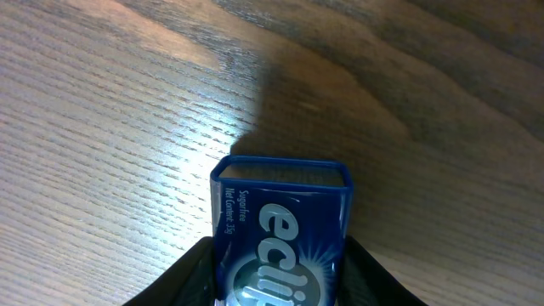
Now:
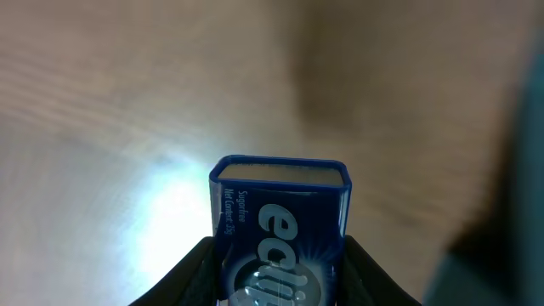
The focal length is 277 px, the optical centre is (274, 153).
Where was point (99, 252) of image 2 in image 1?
[117, 251]
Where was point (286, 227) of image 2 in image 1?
moved
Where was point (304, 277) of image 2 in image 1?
moved
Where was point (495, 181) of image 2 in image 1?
out of view
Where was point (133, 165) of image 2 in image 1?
[195, 53]
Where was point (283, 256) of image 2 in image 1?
moved
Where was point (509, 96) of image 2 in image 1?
out of view
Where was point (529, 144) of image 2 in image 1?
out of view
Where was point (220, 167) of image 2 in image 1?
on the gripper
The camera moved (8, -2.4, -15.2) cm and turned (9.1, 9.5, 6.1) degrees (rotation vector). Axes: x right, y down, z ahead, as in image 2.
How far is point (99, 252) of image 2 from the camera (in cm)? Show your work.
Same point in image 1: (117, 251)
Lens distortion: small
Corrected for the turn = (117, 251) rotated by (-9.1, -9.5, -6.1) degrees = (49, 343)
Parallax in y = 343 - 252 = 91 px
Pixels from centre = 343 - 153 = 190 px
Depth = (focal length * move down - pixels from centre * move ahead) / parallax = (277 * (-2.4) - 190 * (-15.2)) / 91 = (-664.8 - (-2888)) / 91 = 2223.2 / 91 = 24.4 cm
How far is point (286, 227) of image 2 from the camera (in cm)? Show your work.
Same point in image 1: it moved, so can't triangulate
Depth: about 7.3 cm
